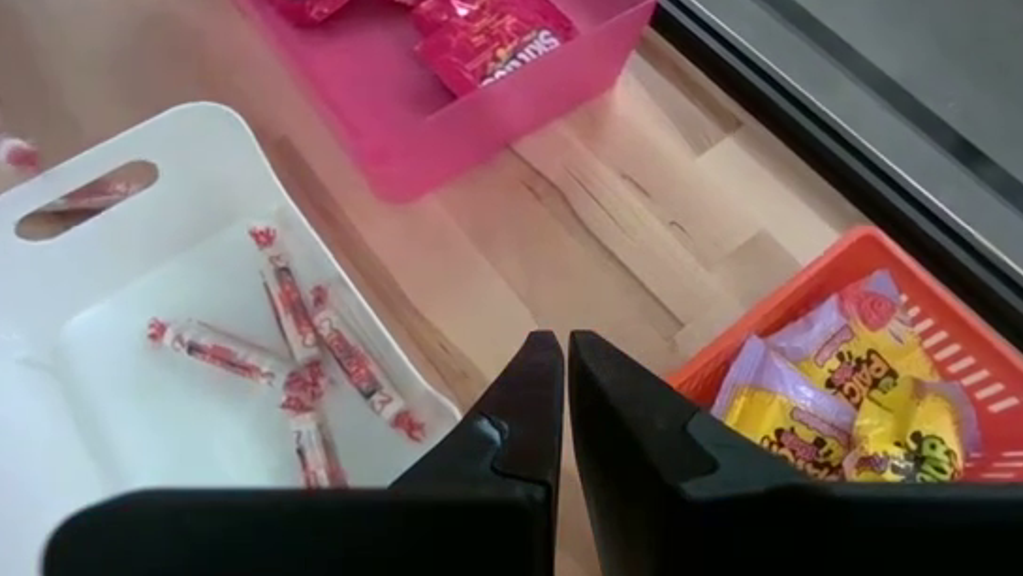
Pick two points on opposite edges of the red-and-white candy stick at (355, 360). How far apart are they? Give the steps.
True size ≈ 7.9 cm
Opposite edges: (312, 302), (413, 439)
Size in pixels = √((413 − 312)² + (439 − 302)²) = 170 px
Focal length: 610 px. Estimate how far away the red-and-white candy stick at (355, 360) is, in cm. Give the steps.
Distance = focal length × true size ÷ size in pixels = 610 × 7.9 ÷ 170 = 28.3 cm
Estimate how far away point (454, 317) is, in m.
0.300
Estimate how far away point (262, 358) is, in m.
0.272
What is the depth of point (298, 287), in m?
0.292
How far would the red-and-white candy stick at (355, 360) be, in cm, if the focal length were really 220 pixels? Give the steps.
Distance = focal length × true size ÷ size in pixels = 220 × 7.9 ÷ 170 = 10.2 cm
